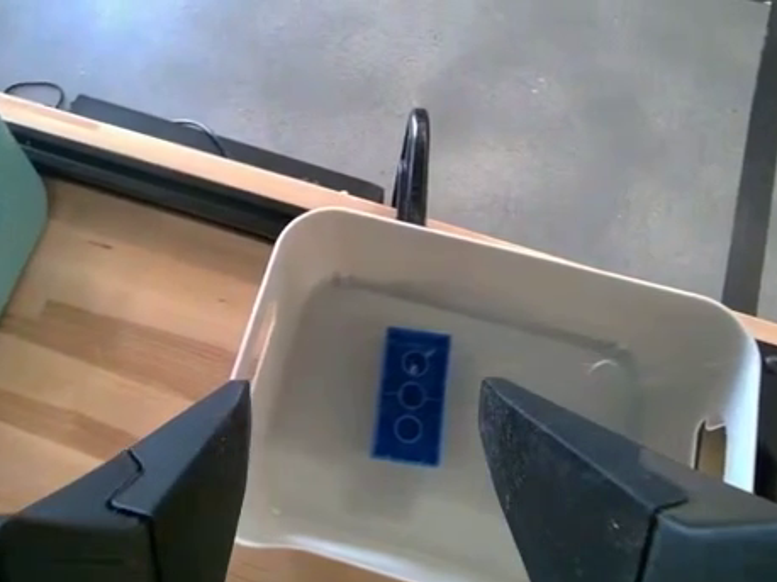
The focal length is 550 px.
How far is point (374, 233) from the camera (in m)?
0.249
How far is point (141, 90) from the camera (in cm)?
134.1
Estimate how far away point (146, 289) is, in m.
0.319
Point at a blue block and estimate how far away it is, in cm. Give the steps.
Pixel: (416, 348)
Edges: (405, 462), (420, 331)
Apparent size = sqrt((420 - 405)^2 + (462 - 331)^2) = 132 px
Physical size ≈ 6.6 cm
Distance from the camera = focal length * physical size / apparent size = 550 * 6.6 / 132 = 27.5 cm
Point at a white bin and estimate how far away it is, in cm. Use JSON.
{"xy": [623, 346], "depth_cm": 28.0}
